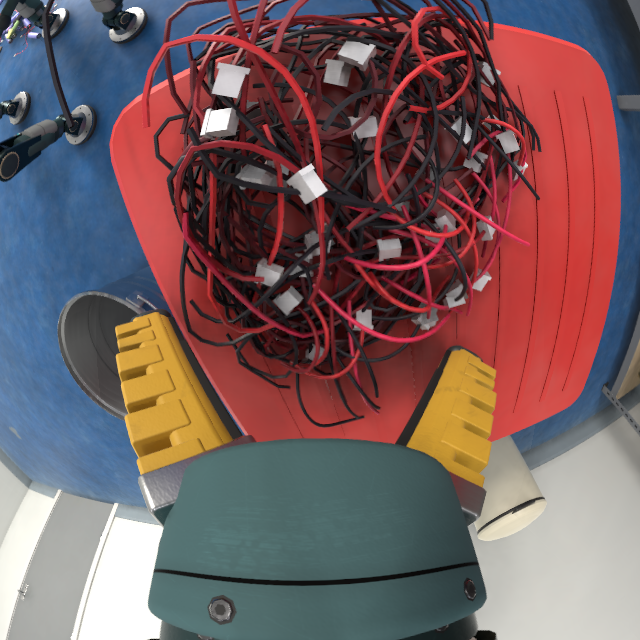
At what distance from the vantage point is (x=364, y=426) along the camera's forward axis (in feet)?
0.53

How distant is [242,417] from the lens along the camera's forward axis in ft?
0.51

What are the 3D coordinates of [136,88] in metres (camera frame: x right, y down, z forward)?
(-0.383, -0.483, 0.366)

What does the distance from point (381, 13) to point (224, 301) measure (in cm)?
10.8

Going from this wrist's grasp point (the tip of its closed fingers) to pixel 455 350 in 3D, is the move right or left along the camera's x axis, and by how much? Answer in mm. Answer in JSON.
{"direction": "right", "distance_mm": 61}

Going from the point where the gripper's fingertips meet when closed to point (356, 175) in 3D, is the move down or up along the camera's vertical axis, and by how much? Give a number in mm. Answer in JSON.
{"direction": "up", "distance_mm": 61}

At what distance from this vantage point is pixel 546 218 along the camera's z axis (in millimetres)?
102

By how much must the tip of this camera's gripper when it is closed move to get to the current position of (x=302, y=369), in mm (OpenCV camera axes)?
(-4, 4, -1)

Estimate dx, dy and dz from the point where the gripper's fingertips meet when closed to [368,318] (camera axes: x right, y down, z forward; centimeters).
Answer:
(2.3, -1.7, -0.2)

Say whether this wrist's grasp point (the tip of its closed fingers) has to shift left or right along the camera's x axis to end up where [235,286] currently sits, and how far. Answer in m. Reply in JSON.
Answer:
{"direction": "left", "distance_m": 0.026}

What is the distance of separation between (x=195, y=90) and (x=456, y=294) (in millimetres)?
114

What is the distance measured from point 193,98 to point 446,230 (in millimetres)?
87

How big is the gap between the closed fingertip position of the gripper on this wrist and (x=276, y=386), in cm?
3.1

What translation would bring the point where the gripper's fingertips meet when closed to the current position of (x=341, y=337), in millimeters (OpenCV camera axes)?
(14, -8, 13)

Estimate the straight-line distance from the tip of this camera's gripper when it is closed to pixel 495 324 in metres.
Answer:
0.10

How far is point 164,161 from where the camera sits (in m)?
0.07

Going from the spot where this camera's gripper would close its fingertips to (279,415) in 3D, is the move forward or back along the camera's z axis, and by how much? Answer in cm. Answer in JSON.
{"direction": "forward", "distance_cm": 3.8}

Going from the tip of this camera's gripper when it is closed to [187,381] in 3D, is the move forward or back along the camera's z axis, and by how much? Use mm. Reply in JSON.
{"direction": "back", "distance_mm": 46}

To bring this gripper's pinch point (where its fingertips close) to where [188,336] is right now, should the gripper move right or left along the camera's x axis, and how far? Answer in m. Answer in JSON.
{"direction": "left", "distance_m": 0.060}

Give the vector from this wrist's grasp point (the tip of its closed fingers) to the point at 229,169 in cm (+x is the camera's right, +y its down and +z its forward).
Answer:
(-2.4, -6.3, -4.0)
